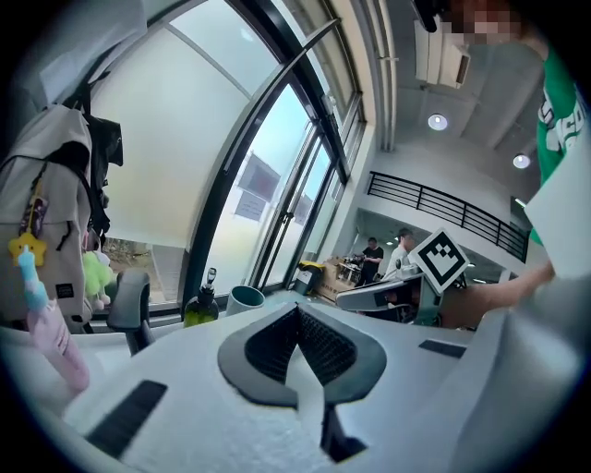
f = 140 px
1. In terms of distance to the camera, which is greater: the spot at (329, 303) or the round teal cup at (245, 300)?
the spot at (329, 303)
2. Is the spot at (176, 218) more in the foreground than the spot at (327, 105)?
yes
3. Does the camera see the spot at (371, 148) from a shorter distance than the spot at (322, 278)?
no
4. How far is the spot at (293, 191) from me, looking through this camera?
1.58 m
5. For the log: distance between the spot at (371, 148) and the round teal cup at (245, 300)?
4.34 m
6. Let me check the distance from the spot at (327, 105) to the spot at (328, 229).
2.32 m
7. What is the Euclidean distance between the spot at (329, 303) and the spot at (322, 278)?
0.48 m
